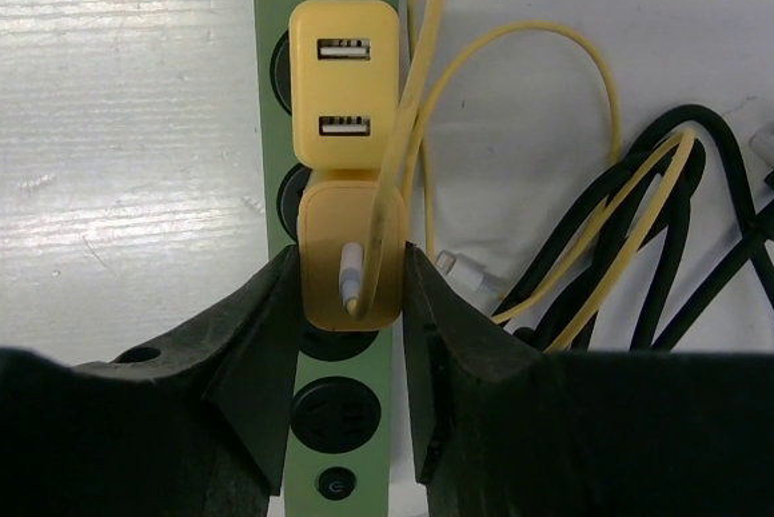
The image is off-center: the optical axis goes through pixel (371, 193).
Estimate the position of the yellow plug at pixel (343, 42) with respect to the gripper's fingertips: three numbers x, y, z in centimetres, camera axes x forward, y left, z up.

-2.7, 0.1, 5.4

